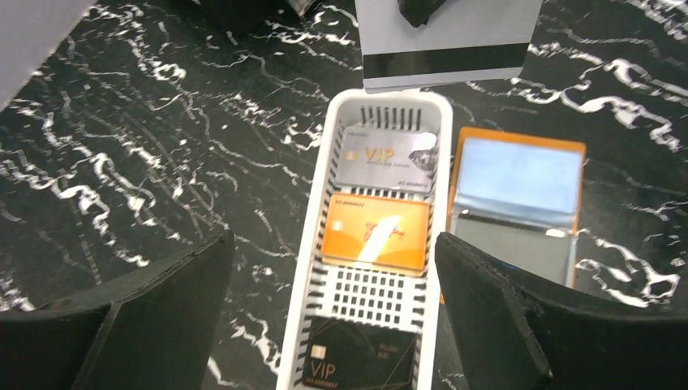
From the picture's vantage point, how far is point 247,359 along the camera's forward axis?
30.1 cm

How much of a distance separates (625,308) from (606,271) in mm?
257

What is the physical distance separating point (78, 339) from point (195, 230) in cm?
29.7

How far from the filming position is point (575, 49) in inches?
13.08

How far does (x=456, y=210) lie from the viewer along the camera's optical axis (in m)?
0.297

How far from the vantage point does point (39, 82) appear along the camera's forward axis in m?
0.442

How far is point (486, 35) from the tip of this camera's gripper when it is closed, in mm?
125

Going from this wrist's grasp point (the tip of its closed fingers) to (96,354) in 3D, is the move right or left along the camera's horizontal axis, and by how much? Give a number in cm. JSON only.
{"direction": "left", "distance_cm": 4.4}

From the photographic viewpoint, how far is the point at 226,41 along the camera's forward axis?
0.409 metres

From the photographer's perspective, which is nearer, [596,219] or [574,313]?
[574,313]

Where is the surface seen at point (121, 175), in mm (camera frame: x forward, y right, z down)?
(379, -235, -24)

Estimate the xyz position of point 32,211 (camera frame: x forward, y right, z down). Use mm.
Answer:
(385, -339, 15)

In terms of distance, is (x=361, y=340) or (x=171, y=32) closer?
(x=361, y=340)

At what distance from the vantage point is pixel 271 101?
0.374 meters

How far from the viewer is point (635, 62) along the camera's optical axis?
31.9cm

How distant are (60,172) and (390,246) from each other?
38.0 cm

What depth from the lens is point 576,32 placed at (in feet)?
1.106

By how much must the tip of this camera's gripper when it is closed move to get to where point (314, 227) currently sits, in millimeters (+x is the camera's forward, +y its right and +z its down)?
(133, -16, 5)

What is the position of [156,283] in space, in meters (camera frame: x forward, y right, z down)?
(0.089, -0.046, 0.022)

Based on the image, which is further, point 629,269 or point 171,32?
point 171,32

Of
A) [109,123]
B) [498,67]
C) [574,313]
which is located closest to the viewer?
[574,313]

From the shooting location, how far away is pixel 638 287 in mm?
267

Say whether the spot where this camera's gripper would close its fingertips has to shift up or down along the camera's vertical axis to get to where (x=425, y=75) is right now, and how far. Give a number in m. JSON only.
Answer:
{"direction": "up", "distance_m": 0.082}

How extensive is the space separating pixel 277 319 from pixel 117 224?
202 millimetres

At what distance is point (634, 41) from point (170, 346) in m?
0.439

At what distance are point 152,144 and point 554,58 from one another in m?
0.421

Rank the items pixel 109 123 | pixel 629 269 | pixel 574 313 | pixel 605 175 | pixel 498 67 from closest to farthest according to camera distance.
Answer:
1. pixel 574 313
2. pixel 498 67
3. pixel 629 269
4. pixel 605 175
5. pixel 109 123
